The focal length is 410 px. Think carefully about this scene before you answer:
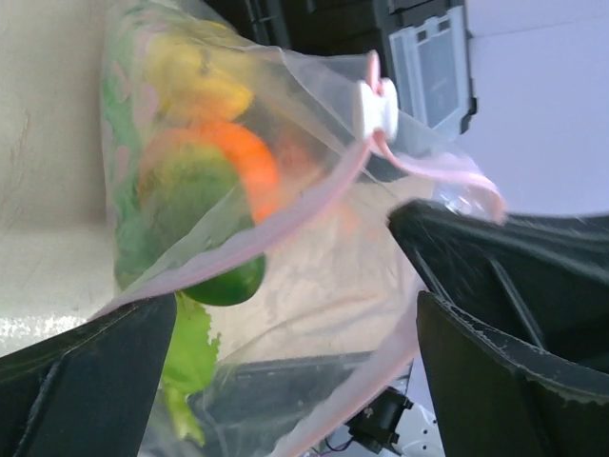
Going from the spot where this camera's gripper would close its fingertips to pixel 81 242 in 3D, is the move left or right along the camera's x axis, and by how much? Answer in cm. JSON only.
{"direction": "left", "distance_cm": 19.2}

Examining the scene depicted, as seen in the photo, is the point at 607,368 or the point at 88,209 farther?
the point at 88,209

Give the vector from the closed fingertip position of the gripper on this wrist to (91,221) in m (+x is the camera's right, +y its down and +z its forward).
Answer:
(-0.185, -0.031, 0.219)

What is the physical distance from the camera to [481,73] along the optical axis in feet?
2.99

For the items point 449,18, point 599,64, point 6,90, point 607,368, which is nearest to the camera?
point 607,368

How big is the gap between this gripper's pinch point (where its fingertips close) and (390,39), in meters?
0.25

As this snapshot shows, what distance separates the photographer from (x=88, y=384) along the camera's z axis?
92mm

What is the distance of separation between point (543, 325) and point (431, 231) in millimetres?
56

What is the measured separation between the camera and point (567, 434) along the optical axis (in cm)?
6.0

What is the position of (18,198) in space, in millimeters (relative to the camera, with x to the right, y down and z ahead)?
(-224, -23, 324)

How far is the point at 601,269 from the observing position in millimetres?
132

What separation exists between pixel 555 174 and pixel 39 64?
2.696 ft

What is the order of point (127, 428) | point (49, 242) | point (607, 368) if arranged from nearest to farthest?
point (127, 428) < point (607, 368) < point (49, 242)

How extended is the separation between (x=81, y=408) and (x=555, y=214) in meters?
0.84

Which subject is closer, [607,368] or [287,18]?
[607,368]

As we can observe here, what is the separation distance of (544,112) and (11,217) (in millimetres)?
887

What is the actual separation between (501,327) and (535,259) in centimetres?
3.0

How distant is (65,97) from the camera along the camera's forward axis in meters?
0.34

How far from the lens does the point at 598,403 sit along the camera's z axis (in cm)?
5.4

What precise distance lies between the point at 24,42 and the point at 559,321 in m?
0.39

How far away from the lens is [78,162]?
1.159 feet

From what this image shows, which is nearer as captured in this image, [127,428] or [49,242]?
[127,428]

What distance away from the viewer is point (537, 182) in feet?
2.59

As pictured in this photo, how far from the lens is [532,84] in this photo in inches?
32.76

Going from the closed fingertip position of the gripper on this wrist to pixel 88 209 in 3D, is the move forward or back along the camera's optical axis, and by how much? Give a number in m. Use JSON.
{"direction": "forward", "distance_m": 0.216}

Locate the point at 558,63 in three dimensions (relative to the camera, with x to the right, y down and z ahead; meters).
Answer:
(0.510, -0.332, 0.807)

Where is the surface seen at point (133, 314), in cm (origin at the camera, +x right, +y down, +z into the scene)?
(-4.8, 2.4, 11.5)
